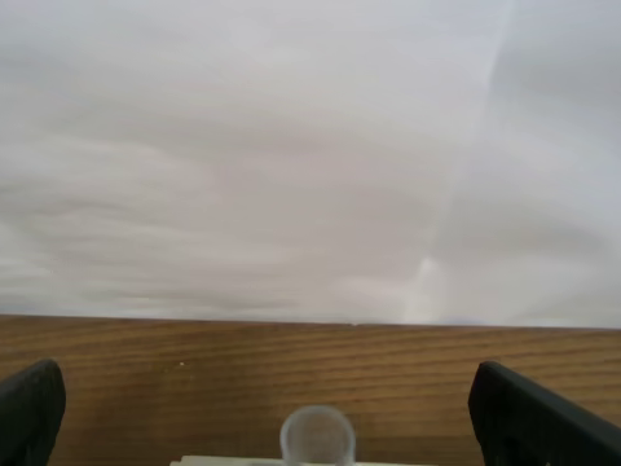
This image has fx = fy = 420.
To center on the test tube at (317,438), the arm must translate right.
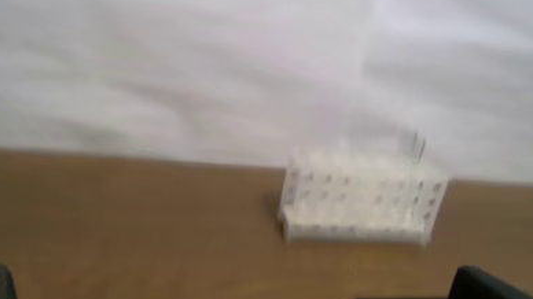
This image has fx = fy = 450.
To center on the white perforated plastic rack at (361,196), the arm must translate right.
